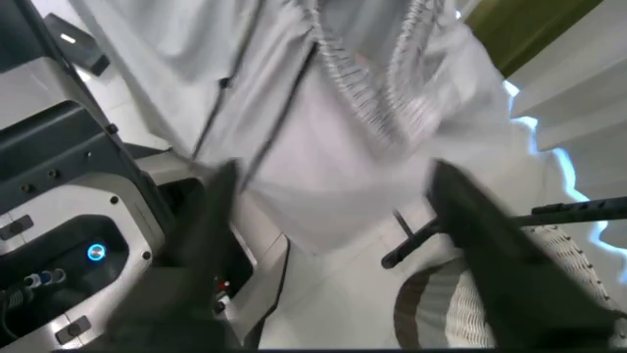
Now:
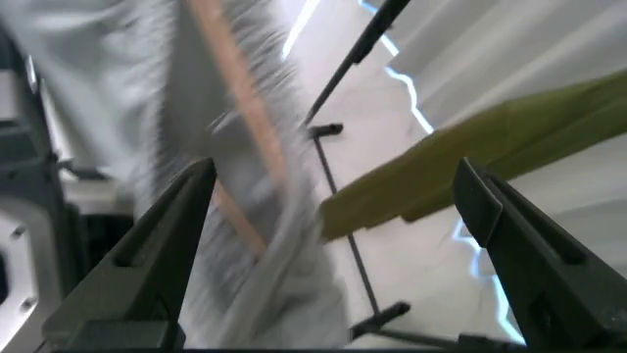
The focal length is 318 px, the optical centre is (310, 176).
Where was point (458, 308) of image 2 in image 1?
[522, 189]
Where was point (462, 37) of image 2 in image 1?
out of view
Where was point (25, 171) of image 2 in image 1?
[96, 147]
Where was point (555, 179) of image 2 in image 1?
[618, 21]
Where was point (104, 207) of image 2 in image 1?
[164, 178]
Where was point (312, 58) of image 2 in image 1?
out of view
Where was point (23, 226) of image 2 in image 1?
[115, 194]
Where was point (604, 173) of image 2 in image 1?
out of view
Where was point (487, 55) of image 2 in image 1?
out of view
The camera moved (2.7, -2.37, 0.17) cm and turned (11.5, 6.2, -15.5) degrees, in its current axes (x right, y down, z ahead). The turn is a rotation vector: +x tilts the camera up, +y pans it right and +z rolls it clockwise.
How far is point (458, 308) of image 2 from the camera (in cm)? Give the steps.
In image 1: (522, 189)
Lens distortion: small
With the camera's turn undone = (522, 189) rotated by (-11.5, -6.2, 15.5) degrees = (465, 302)
Shift in x = 465 − 458 = 7 px, too small to triangulate
Depth ≈ 123.6 cm
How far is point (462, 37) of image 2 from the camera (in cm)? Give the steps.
In image 1: out of view, so can't triangulate
Depth ≈ 123.7 cm
